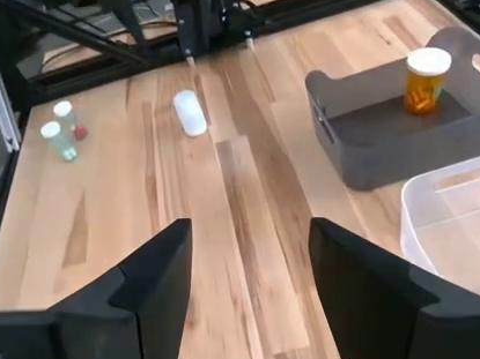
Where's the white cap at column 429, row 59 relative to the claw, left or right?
right

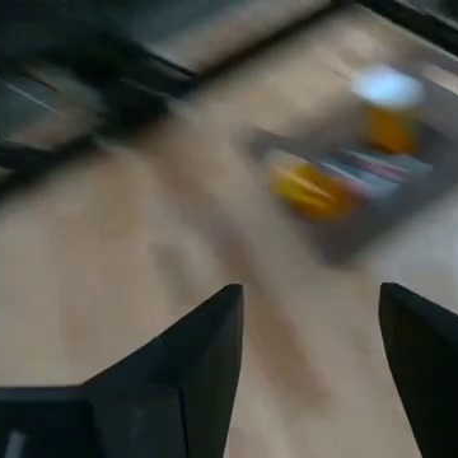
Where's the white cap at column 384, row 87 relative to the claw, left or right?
right

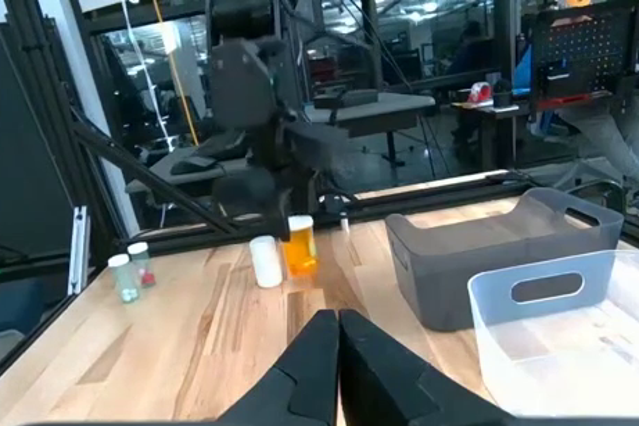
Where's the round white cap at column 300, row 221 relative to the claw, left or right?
left

